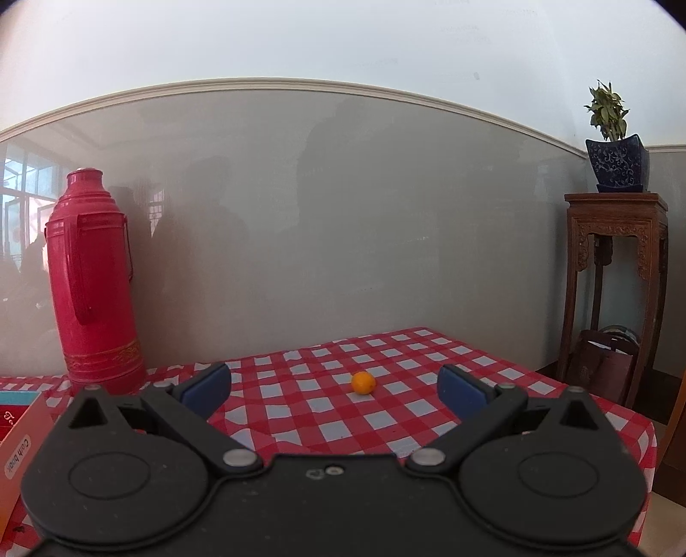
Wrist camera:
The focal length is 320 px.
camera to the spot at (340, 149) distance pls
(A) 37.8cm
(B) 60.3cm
B
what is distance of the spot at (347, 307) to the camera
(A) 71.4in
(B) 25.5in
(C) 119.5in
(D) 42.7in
B
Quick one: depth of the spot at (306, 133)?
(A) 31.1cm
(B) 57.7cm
B
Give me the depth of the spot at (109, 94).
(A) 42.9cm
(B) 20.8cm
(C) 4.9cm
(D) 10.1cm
A
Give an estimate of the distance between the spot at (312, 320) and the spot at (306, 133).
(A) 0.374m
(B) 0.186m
A
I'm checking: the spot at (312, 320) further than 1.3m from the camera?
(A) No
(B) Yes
A
